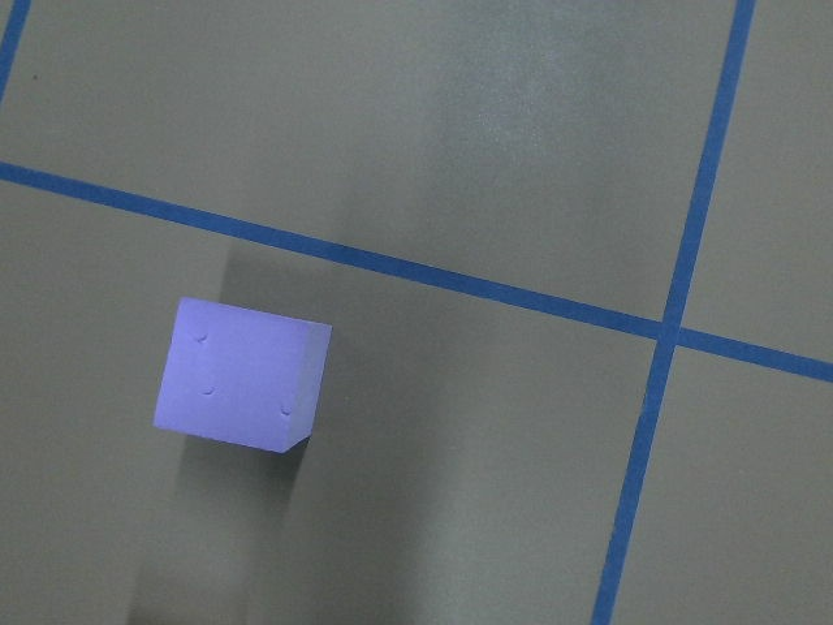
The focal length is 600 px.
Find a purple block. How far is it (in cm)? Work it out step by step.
Position in the image: (244, 370)
Edge pixels: (229, 442), (255, 311)
Apparent size = √((255 − 229)² + (442 − 311)²) = 134 px
True size ≈ 5.9 cm
Depth = focal length × true size ÷ apparent size = 600 × 5.9 ÷ 134 = 26.4 cm
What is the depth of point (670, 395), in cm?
32.3
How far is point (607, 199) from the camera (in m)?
0.329
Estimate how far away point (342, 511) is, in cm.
32.6
